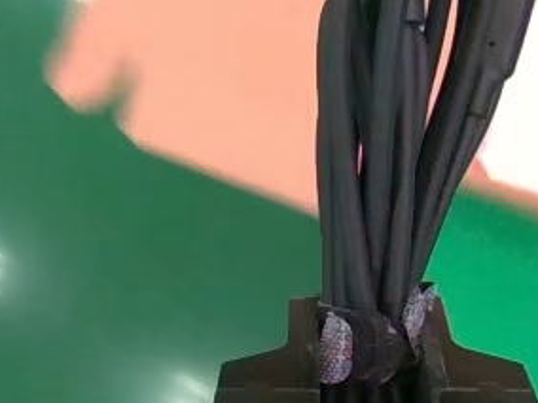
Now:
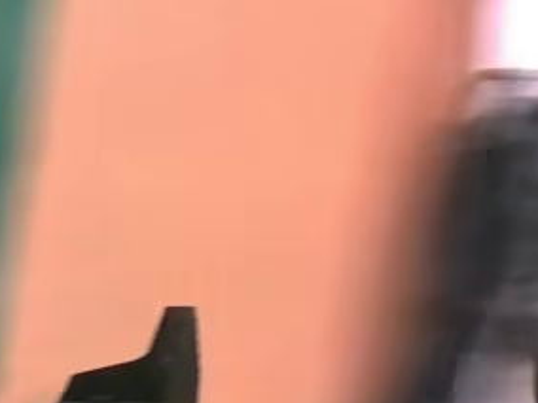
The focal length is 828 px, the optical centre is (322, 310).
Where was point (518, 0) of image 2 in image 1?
out of view
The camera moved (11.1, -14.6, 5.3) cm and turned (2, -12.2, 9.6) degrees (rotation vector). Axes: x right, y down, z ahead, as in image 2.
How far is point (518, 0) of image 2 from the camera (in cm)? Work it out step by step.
Match in image 1: out of view, so can't triangulate
Estimated depth ≈ 27.9 cm
